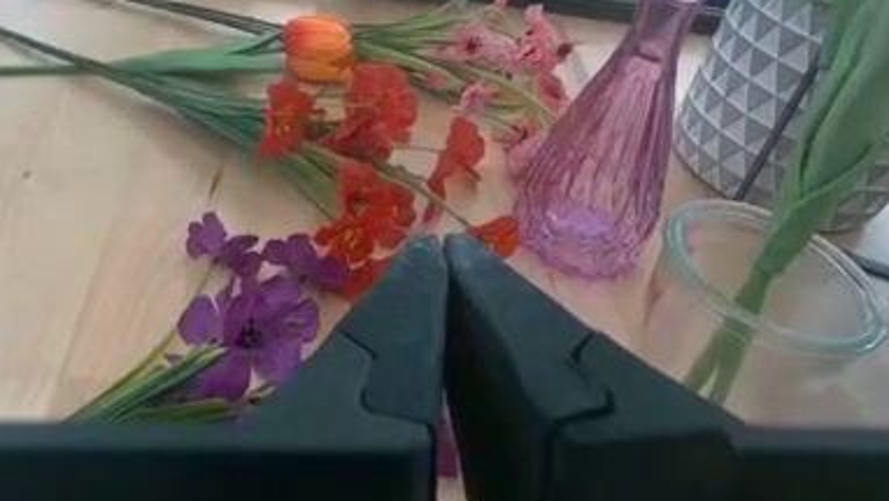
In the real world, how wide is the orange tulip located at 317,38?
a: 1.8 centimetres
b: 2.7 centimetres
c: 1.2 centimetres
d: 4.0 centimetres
d
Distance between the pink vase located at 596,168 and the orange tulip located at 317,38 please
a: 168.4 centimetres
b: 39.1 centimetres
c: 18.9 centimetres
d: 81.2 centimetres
c
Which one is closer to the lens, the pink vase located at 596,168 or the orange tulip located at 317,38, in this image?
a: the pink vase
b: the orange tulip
a
